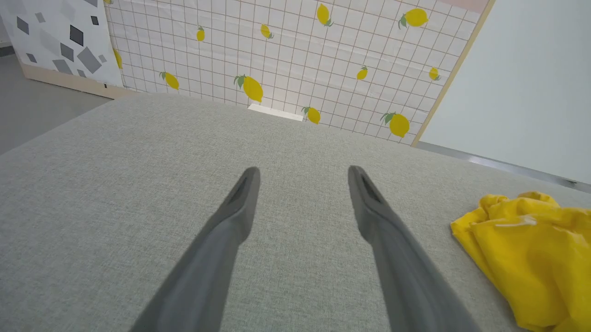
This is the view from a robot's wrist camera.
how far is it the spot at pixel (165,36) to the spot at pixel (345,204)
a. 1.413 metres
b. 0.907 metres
b.
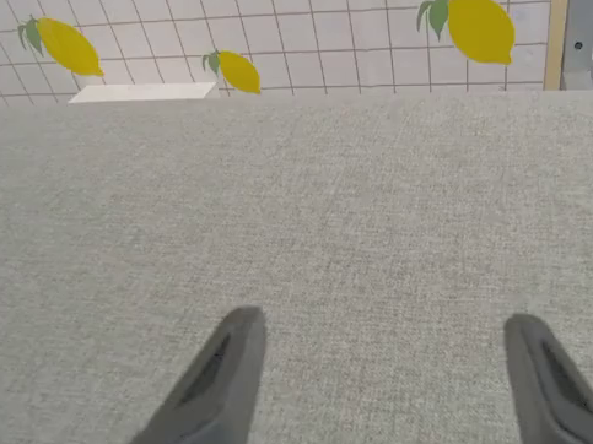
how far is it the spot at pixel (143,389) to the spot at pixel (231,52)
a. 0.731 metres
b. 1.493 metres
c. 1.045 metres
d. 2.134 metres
a.
